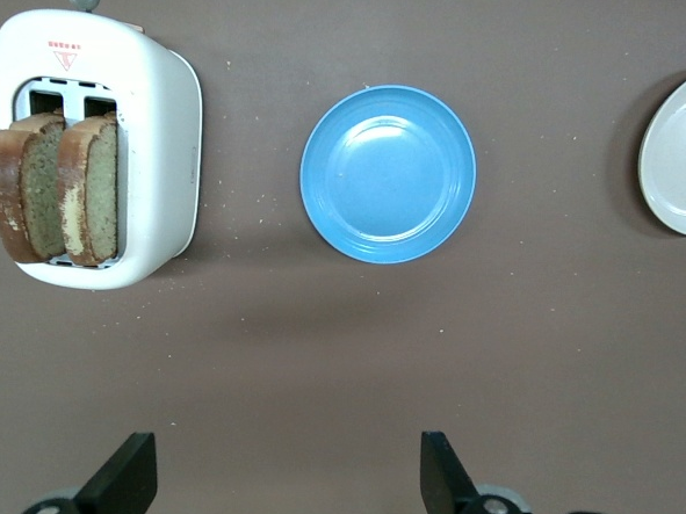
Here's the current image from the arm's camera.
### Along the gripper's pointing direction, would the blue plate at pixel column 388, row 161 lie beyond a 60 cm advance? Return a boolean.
false

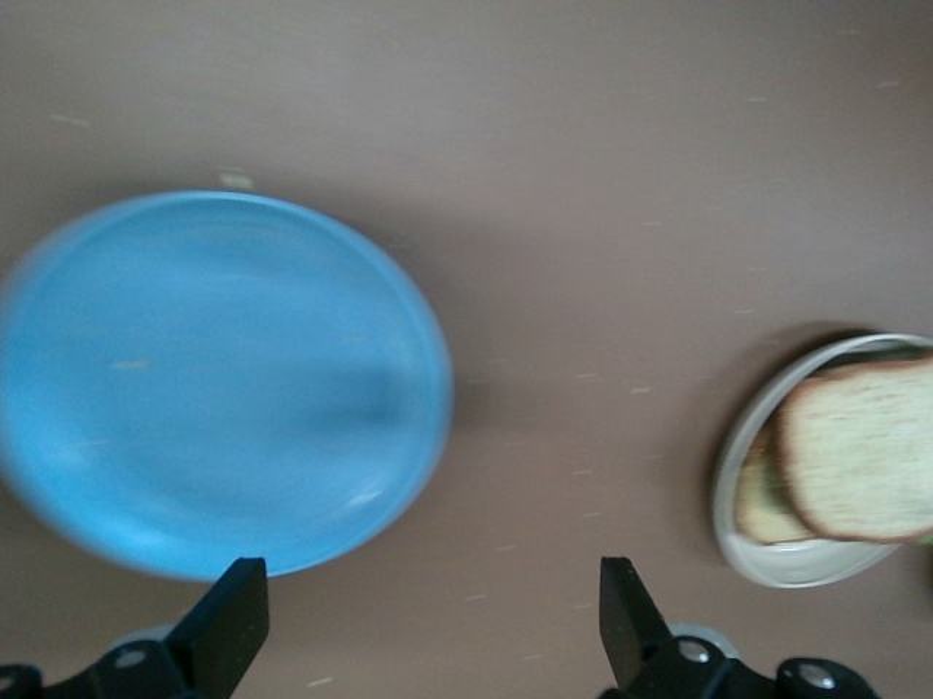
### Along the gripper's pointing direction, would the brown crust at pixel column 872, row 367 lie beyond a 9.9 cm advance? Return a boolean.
true

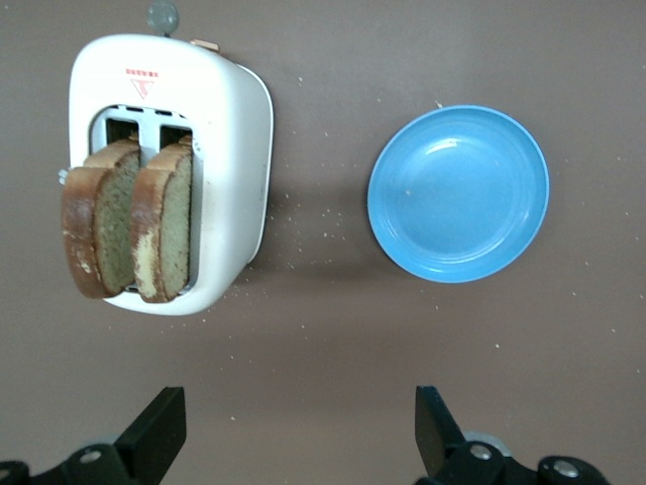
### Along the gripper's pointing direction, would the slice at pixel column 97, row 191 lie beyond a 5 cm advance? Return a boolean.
true

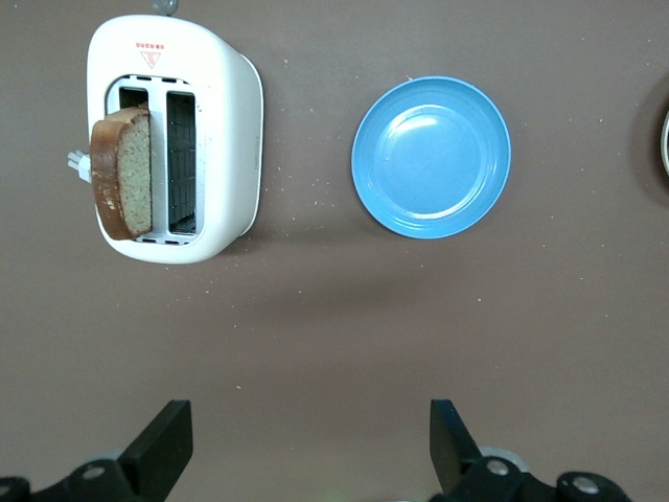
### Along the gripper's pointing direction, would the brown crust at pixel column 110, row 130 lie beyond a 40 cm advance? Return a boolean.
false

